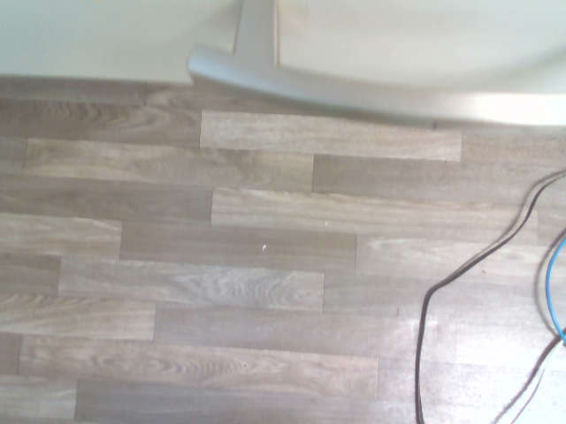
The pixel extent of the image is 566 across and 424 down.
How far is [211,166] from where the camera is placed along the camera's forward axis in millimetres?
920

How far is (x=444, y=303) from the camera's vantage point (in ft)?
2.92

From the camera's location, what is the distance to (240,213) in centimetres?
91.1

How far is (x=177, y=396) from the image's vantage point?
0.89 meters

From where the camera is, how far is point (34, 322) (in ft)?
2.97

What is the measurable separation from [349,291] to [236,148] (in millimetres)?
309

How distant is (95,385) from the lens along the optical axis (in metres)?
0.89

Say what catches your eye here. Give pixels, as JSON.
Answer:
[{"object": "handle", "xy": [354, 88]}]

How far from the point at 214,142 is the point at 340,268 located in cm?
30.6

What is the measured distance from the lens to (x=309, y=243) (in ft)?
2.97

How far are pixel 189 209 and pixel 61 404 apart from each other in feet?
1.26

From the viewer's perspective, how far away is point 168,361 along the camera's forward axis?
89.3 cm

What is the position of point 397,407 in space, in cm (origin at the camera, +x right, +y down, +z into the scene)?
(18.4, 32.6, 87.8)

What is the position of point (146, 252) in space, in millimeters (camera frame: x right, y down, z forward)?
(-233, 76, 909)

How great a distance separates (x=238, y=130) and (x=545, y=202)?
529 millimetres
